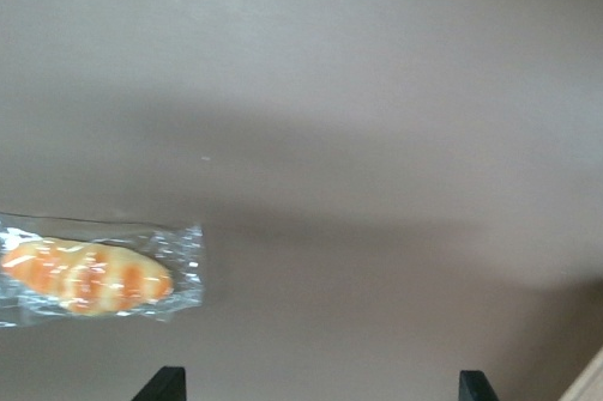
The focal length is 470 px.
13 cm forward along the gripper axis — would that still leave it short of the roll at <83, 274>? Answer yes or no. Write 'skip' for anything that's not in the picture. Yes.
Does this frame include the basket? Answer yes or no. No.
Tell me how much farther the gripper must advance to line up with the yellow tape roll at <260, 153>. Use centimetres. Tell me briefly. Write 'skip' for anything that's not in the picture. skip
